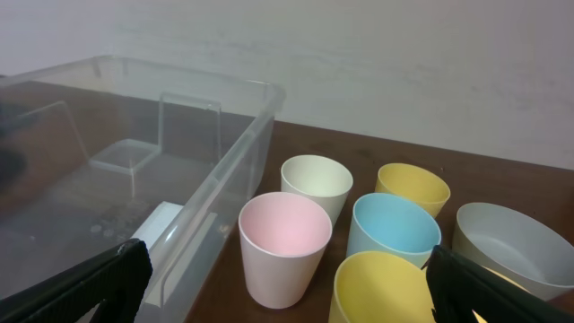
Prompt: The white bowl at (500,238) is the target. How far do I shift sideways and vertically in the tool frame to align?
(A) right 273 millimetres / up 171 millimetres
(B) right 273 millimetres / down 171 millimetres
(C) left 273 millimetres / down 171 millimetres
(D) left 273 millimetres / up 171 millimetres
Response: B

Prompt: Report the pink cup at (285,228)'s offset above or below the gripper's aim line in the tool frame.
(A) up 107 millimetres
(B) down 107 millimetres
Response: B

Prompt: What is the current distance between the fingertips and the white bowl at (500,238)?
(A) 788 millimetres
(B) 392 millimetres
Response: B

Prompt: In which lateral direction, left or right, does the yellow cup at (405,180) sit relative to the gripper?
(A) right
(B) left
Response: A

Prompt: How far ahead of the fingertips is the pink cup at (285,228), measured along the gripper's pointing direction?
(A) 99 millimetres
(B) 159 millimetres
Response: B

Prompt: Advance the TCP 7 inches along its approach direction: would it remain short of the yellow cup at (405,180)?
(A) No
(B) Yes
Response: B

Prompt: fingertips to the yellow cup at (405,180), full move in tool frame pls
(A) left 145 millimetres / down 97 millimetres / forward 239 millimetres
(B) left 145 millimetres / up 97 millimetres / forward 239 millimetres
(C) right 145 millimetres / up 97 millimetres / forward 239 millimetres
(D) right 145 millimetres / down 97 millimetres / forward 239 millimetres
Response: D

